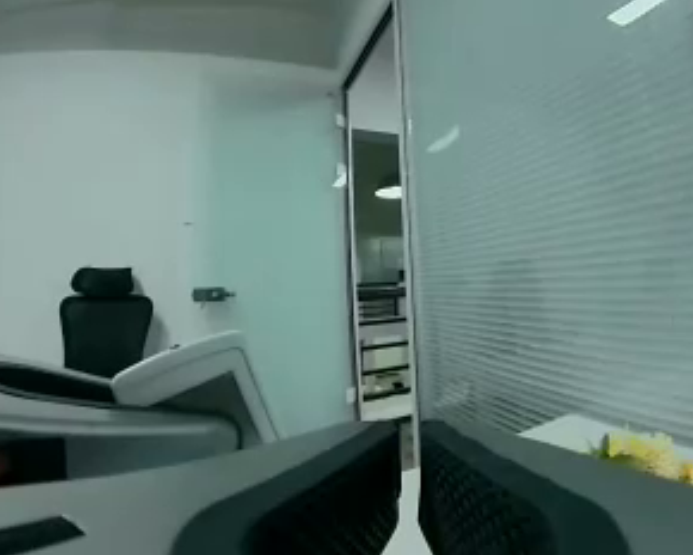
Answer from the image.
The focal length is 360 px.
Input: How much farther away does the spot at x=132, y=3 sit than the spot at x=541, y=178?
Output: 1.24 m
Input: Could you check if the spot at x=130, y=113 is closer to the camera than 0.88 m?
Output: nope
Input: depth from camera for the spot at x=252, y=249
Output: 2.13 m
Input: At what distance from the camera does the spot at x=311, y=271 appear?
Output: 2.23 m
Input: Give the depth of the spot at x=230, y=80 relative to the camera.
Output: 2.08 m
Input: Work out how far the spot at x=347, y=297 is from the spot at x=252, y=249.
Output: 0.65 m
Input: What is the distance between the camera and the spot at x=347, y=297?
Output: 2.29 m
